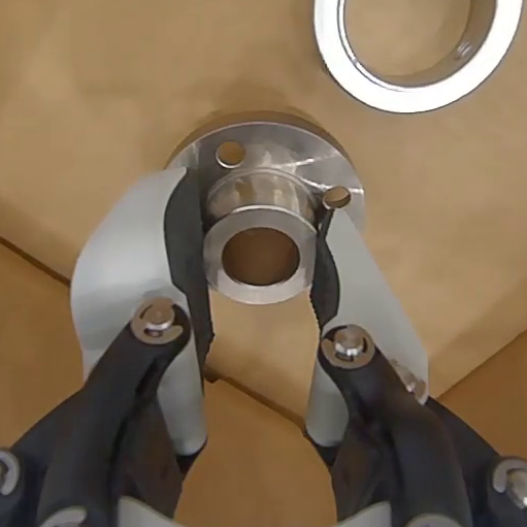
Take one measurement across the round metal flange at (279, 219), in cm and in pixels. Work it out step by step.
Actual size ≈ 4.7 cm
Endpoints: (247, 120), (303, 290)
Size in pixels = √((303 − 247)² + (290 − 120)²) = 179 px
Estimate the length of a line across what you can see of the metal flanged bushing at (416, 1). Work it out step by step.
Actual size ≈ 4.9 cm
Endpoints: (315, 1), (522, 1)
Size in pixels = 522 − 315 = 207 px
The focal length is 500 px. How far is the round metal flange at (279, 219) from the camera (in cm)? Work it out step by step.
Distance = focal length × actual size ÷ size in pixels = 500 × 4.7 ÷ 179 = 13.1 cm
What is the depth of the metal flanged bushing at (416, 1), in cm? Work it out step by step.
Distance = focal length × actual size ÷ size in pixels = 500 × 4.9 ÷ 207 = 11.8 cm
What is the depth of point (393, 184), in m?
0.147
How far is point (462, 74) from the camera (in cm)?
12.1
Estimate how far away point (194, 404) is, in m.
0.093
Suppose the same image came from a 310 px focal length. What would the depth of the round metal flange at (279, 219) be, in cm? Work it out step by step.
Distance = focal length × actual size ÷ size in pixels = 310 × 4.7 ÷ 179 = 8.1 cm
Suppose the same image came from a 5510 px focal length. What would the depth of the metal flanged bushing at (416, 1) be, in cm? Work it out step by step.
Distance = focal length × actual size ÷ size in pixels = 5510 × 4.9 ÷ 207 = 130.4 cm
